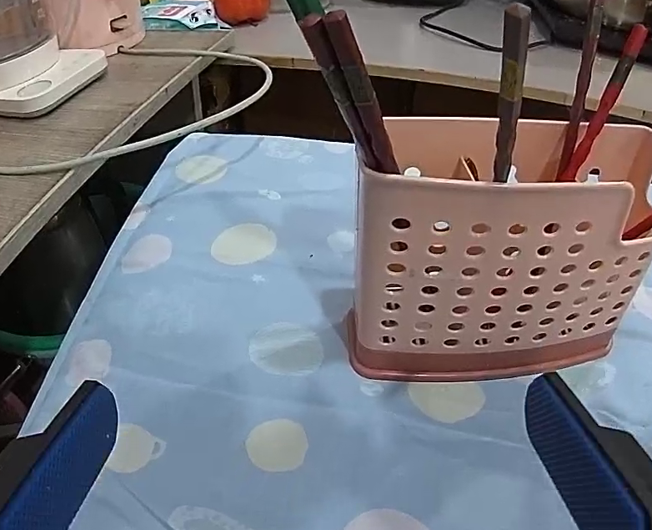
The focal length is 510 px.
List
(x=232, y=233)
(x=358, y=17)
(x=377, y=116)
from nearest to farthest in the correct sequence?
1. (x=377, y=116)
2. (x=232, y=233)
3. (x=358, y=17)

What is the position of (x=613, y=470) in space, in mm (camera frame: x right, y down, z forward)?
(50, 37, 74)

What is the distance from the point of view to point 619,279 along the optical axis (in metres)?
0.27

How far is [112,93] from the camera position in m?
0.49

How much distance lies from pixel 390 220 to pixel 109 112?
1.156ft

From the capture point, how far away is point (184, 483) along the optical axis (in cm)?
25.8

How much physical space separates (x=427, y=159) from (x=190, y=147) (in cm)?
31.4

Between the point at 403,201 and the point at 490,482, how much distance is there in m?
0.16

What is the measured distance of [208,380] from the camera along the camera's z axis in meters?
0.31

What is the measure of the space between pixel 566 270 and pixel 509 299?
36 millimetres

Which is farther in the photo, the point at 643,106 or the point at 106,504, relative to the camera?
the point at 643,106

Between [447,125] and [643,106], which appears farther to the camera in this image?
[643,106]

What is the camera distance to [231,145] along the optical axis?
52.0 cm

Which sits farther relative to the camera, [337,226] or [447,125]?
[337,226]

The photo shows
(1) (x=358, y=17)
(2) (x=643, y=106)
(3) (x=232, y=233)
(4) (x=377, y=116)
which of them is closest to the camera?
(4) (x=377, y=116)

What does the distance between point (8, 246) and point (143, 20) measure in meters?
0.49

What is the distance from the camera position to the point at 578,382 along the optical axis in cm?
30.2

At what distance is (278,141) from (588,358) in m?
0.37

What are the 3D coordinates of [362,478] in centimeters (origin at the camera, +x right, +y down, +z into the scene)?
(2.0, 11.7, 26.3)

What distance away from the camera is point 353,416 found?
293mm

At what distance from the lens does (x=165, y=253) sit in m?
0.40

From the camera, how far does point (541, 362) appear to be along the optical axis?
12.26 inches

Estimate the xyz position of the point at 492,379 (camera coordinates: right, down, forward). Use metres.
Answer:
(0.105, 0.073, 0.309)
